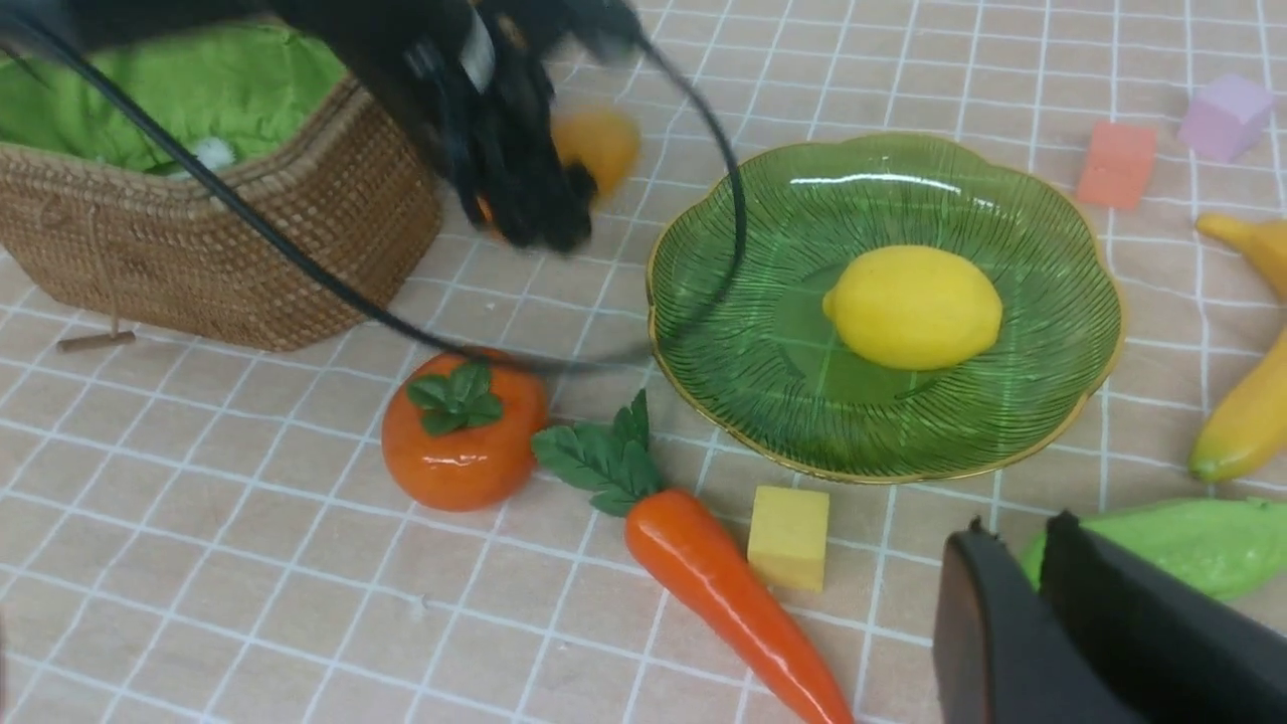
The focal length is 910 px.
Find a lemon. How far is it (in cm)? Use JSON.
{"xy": [913, 300], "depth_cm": 45.2}
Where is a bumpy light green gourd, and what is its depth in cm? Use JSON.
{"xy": [1213, 541], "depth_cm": 38.2}
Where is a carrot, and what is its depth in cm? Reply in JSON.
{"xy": [681, 544], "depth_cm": 41.4}
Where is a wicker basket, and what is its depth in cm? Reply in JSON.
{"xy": [123, 239], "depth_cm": 49.8}
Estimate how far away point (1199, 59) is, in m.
0.64
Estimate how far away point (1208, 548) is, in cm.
38.1
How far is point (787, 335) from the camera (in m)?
0.53
